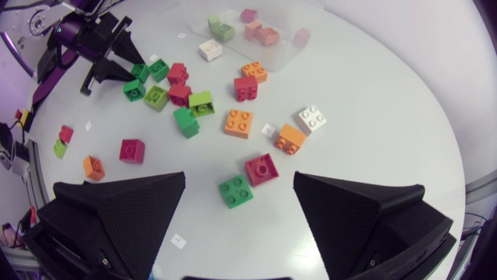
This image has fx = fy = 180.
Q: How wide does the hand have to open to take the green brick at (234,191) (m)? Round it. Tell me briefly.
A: roughly 0.03 m
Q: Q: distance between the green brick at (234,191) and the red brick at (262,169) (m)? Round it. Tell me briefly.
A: They're about 0.04 m apart.
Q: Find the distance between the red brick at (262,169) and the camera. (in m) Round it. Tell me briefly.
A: Looks like 0.21 m.
